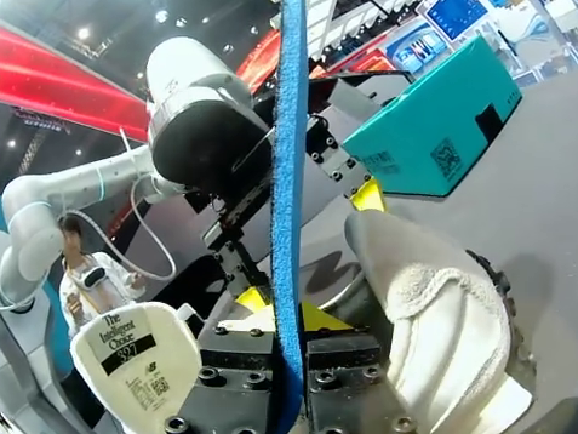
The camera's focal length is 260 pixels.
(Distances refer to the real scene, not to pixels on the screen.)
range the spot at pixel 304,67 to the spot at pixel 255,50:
681.4 centimetres.
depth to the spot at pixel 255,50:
543.8 centimetres.
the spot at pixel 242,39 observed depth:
508.2 centimetres.
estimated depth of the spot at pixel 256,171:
19.2 centimetres.
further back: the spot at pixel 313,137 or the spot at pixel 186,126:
The spot at pixel 313,137.
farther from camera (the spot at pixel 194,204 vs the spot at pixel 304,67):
The spot at pixel 194,204.
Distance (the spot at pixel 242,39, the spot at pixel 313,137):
658.7 centimetres.
